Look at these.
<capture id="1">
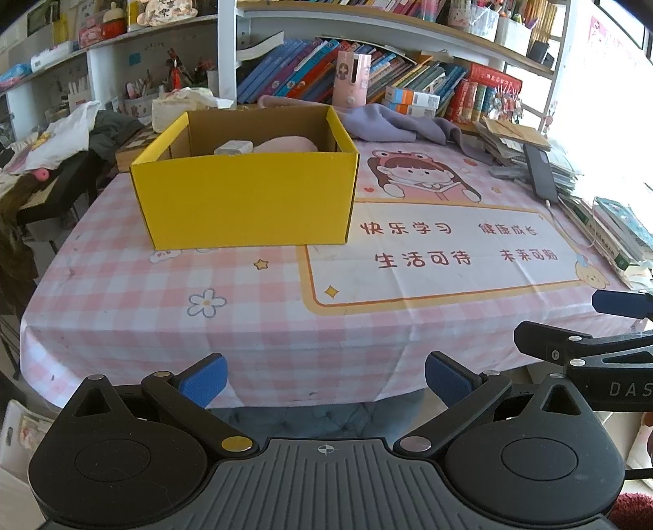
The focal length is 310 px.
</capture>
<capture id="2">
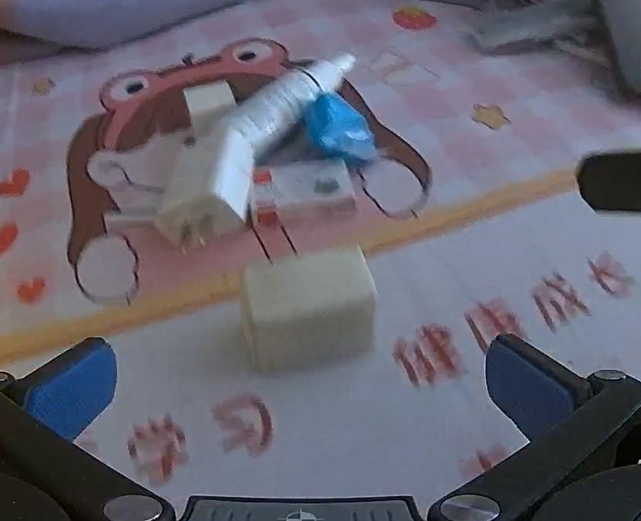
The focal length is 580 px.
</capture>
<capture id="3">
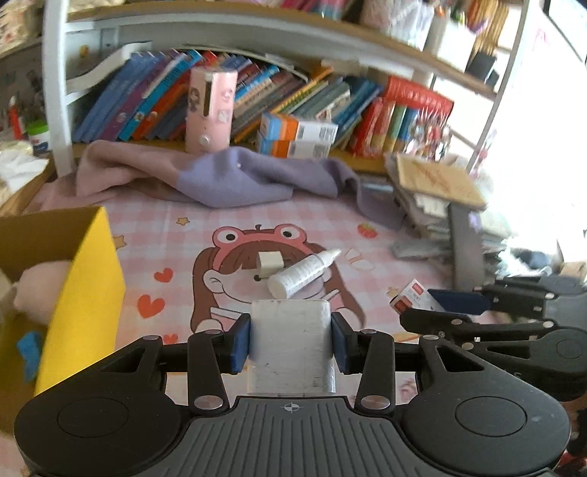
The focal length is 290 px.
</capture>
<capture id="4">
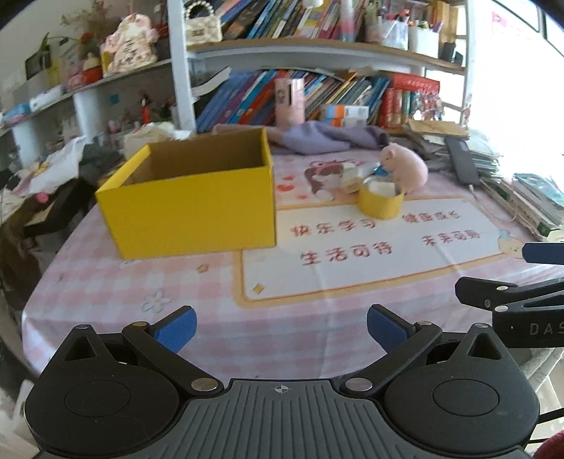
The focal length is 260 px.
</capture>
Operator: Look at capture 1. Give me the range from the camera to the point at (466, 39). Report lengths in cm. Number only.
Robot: 56.1
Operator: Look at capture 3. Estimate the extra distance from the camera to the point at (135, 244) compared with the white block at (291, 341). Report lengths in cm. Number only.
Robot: 23.2
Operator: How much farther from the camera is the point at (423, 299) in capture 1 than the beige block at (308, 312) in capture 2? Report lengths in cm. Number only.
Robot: 9.1
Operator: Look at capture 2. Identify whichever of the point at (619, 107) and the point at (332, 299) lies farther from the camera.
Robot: point at (619, 107)
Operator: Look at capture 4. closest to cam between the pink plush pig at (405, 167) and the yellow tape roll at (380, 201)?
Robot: yellow tape roll
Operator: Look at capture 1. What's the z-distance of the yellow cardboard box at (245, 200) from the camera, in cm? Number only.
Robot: 29.8
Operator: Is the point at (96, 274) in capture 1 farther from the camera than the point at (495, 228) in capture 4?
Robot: No.
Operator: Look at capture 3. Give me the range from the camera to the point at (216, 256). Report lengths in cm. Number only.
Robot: 36.5
